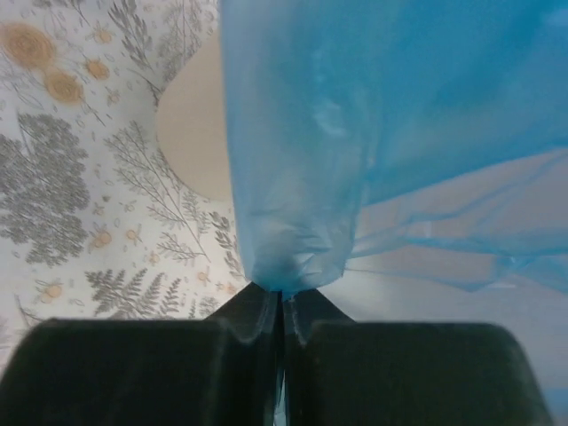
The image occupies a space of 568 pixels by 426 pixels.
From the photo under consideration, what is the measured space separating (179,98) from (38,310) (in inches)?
8.57

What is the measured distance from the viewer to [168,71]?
0.390m

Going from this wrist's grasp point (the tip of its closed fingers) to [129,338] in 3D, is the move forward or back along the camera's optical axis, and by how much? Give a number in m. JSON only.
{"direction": "back", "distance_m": 0.116}

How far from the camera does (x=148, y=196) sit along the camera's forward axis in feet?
1.167

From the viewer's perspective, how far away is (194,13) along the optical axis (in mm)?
424

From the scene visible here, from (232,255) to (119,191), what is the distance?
5.73 inches

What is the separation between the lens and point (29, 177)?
28.8 centimetres

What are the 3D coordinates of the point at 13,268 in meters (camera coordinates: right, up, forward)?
(-0.215, -0.041, 0.274)

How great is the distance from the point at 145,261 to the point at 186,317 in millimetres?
74

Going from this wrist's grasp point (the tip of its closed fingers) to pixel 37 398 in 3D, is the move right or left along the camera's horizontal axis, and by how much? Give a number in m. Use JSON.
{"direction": "left", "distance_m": 0.020}

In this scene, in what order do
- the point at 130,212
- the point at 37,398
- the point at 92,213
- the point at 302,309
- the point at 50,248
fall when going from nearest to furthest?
the point at 37,398, the point at 302,309, the point at 50,248, the point at 92,213, the point at 130,212

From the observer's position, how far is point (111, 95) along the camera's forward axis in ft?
1.125

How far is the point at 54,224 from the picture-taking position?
0.972ft

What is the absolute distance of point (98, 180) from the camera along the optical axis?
0.325 meters

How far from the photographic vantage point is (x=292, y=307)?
0.089 meters

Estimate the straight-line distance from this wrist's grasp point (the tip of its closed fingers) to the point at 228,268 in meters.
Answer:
0.271

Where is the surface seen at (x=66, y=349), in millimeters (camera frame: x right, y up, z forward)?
(-21, -12, 32)

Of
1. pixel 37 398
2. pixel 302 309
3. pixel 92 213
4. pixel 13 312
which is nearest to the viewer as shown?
pixel 37 398

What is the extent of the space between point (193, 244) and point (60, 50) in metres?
0.223

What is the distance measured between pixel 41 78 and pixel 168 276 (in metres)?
0.214

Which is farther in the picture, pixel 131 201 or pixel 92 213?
pixel 131 201

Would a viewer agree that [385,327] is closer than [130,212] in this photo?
Yes

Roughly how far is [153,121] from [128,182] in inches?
2.94

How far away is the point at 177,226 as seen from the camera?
373 millimetres

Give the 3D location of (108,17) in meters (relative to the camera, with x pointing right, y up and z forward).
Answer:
(-0.179, 0.203, 0.351)

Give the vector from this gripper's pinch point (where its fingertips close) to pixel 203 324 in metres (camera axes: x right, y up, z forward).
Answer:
(-0.007, 0.008, -0.115)

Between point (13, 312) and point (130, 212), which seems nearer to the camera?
point (13, 312)
